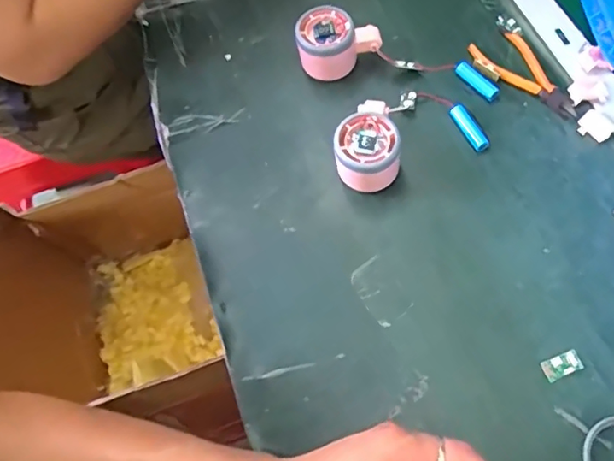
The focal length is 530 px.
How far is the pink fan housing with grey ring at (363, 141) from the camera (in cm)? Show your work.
Opposite edges: (367, 101), (367, 193)
Real size across the view ≈ 8.4 cm
Apparent size = 193 − 101 = 92 px
Depth = focal length × real size ÷ apparent size = 530 × 8.4 ÷ 92 = 48.4 cm
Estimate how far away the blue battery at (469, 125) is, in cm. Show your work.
Opposite edges: (453, 105), (485, 150)
Real size across the view ≈ 5.3 cm
Apparent size = √((485 − 453)² + (150 − 105)²) = 55 px
Depth = focal length × real size ÷ apparent size = 530 × 5.3 ÷ 55 = 51.1 cm
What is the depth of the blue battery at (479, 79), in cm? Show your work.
Opposite edges: (456, 64), (497, 97)
Real size across the view ≈ 5.2 cm
Apparent size = √((497 − 456)² + (97 − 64)²) = 53 px
Depth = focal length × real size ÷ apparent size = 530 × 5.2 ÷ 53 = 52.0 cm
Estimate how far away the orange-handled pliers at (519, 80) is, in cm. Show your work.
Opposite edges: (467, 47), (574, 109)
Real size across the view ≈ 12.5 cm
Apparent size = √((574 − 467)² + (109 − 47)²) = 124 px
Depth = focal length × real size ÷ apparent size = 530 × 12.5 ÷ 124 = 53.4 cm
